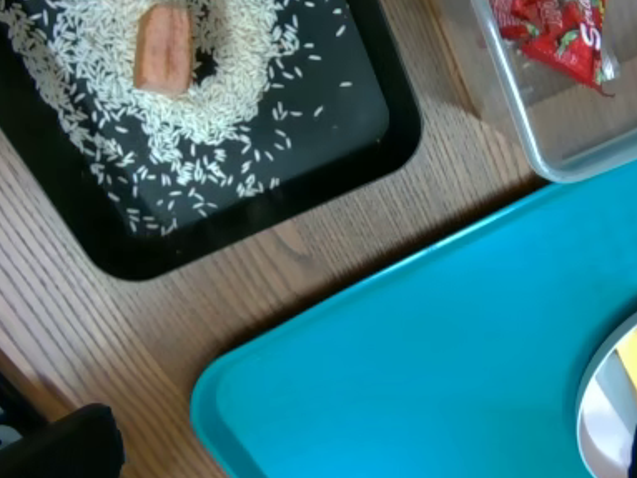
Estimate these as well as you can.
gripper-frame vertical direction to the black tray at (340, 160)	Down.
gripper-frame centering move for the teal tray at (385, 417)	Right: 5 mm, down: 208 mm.
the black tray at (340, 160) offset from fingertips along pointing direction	233 mm.
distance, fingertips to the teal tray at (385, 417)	303 mm.
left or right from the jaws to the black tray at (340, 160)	Left.
